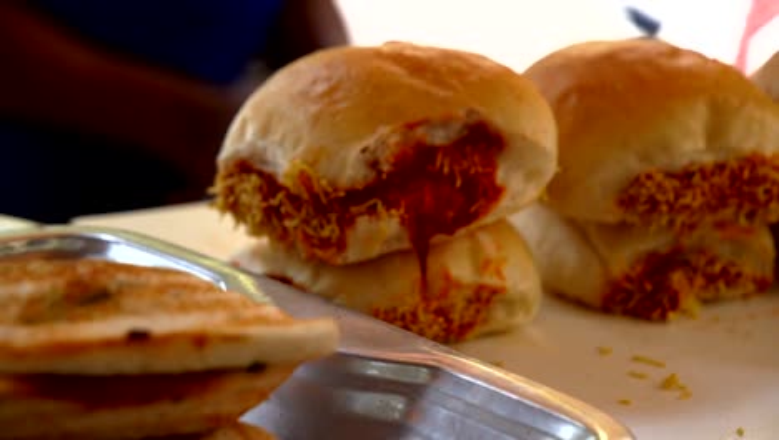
Q1. Please determine how far apart the golden brown bun @ (375, 134) and the spot at pixel (699, 75) are. Round it.
A1. Roughly 4 inches

Q2. I'd like the distance from the camera to the golden brown bun @ (375, 134). Round it.
A2. Roughly 17 inches

Q3. How far away from the viewer does the spot at pixel (699, 75) sit? Round it.
A3. Roughly 19 inches

Q4. The spot at pixel (739, 234) — depth? Round it.
A4. Roughly 19 inches

Q5. How far back from the lens is the spot at pixel (659, 369)? Round it.
A5. Roughly 18 inches

Q6. Is the spot at pixel (77, 235) less than 32 inches away from where the picture was taken? (Y/N)
A6. Y

